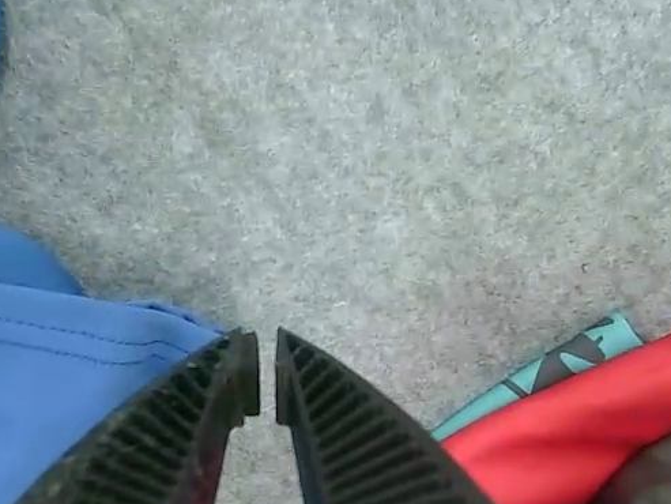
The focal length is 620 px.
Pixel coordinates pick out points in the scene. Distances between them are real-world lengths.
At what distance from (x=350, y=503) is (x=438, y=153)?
0.151 meters

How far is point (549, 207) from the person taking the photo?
0.229 meters

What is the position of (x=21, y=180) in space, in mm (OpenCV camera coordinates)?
(-102, -23, 196)

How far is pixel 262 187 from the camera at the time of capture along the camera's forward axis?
20.9 cm

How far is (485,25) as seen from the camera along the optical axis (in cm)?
20.7

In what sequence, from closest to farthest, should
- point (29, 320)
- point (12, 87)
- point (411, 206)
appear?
point (29, 320)
point (12, 87)
point (411, 206)

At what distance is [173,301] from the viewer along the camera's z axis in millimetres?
215

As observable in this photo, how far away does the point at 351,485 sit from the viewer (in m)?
0.091

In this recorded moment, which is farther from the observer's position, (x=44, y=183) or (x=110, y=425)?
(x=44, y=183)

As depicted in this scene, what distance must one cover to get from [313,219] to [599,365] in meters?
0.116

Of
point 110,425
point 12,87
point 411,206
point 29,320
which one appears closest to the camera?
point 110,425

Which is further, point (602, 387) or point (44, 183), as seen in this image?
point (602, 387)

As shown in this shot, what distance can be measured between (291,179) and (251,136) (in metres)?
0.020

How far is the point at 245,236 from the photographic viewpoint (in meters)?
0.213

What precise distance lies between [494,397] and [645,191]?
93 millimetres

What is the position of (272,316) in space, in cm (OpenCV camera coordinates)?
(-2.3, 2.4, 22.3)

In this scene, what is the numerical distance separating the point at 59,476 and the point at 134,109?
0.136 metres

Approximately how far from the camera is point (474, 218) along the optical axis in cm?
22.6

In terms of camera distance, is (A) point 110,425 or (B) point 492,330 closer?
(A) point 110,425

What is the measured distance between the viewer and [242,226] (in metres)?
0.212

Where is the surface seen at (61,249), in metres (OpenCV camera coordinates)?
(-0.093, -0.001, 0.204)

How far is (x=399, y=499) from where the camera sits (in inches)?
3.45

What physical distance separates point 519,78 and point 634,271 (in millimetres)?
88
